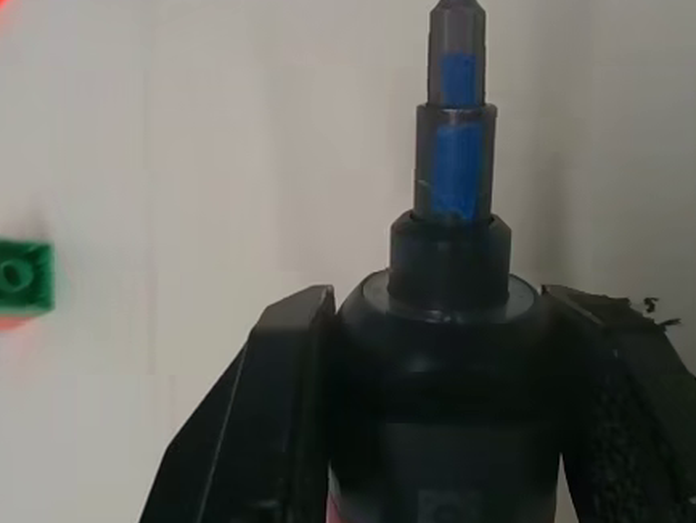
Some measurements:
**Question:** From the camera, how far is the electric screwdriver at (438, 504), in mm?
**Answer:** 77

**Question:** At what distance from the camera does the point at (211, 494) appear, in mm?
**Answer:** 64

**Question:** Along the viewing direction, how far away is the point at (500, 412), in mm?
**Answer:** 75

